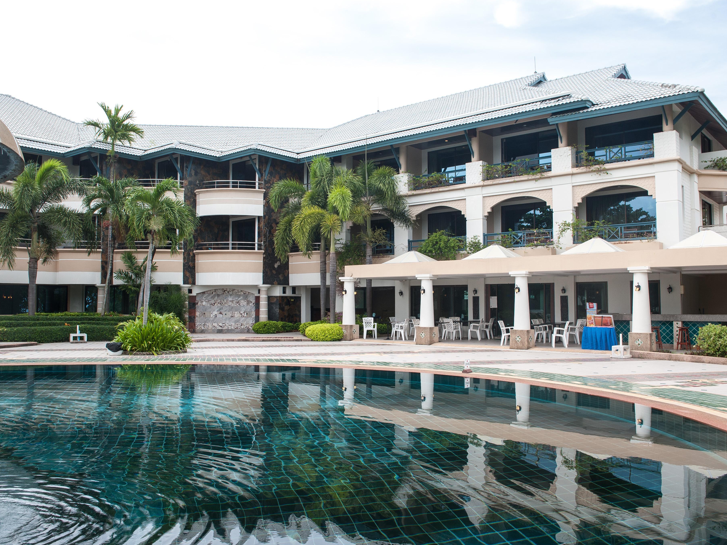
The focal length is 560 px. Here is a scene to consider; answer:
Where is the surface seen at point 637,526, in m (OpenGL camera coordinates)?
(2.29, -2.13, -4.74)

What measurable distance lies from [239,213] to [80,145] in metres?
8.26

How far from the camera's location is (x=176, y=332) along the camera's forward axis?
18.5m

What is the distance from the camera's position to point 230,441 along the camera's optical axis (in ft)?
24.6

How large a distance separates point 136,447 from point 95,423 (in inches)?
68.4

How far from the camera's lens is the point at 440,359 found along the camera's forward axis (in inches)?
654

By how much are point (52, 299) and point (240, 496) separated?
2868 centimetres

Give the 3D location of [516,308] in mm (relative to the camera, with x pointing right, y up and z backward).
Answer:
(5507, -1300, -20353)

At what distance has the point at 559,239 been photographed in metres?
23.0

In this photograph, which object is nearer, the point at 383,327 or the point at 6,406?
the point at 6,406

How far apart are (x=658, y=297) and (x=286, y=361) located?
1461 centimetres

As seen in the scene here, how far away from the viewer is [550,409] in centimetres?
966

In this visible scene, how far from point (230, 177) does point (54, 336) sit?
12589 millimetres

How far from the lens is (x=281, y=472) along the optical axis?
622 cm

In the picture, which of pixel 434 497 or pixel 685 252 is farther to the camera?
pixel 685 252

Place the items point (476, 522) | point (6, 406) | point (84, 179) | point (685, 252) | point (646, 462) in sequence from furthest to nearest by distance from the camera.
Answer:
point (84, 179) → point (685, 252) → point (6, 406) → point (646, 462) → point (476, 522)

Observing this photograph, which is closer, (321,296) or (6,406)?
(6,406)

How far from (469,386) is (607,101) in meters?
15.5

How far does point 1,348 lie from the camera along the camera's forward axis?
20155mm

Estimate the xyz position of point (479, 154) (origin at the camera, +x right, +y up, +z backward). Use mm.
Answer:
(5314, 5380, -25860)

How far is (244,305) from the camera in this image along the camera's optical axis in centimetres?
3036

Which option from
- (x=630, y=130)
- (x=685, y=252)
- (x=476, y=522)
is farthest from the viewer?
(x=630, y=130)

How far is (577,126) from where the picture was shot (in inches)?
951
